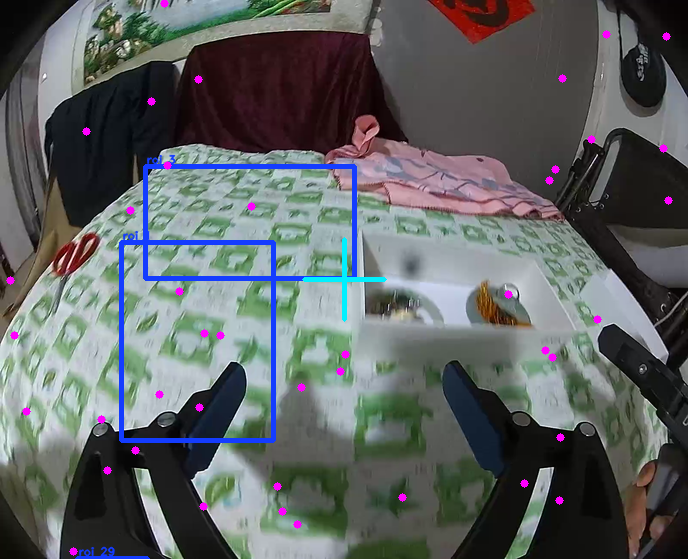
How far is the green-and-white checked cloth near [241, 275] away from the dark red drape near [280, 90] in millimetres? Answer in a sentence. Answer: The green-and-white checked cloth near [241, 275] and the dark red drape near [280, 90] are 439 mm apart.
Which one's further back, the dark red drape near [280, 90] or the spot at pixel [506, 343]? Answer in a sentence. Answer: Between the spot at pixel [506, 343] and the dark red drape near [280, 90], the one that lies farther from the camera is the dark red drape near [280, 90].
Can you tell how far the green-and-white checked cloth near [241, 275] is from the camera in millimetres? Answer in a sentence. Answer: Along the camera's viewing axis, the green-and-white checked cloth near [241, 275] is 219 mm out.
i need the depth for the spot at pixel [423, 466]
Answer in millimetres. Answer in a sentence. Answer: The depth of the spot at pixel [423, 466] is 124 mm.
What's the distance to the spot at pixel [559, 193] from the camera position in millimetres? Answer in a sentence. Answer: The distance between the camera and the spot at pixel [559, 193] comes out to 598 mm.
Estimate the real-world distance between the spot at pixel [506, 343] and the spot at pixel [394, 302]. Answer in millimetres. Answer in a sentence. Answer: The straight-line distance between the spot at pixel [506, 343] and the spot at pixel [394, 302] is 93 mm.
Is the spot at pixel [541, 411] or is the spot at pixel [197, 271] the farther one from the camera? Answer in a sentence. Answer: Ranking the spot at pixel [541, 411] and the spot at pixel [197, 271] by depth, the farther comes out as the spot at pixel [197, 271].
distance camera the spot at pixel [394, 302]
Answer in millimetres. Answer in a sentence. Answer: The z-distance from the camera to the spot at pixel [394, 302] is 208 mm.
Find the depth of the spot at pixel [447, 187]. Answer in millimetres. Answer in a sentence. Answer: The estimated depth of the spot at pixel [447, 187] from the camera is 407 mm.
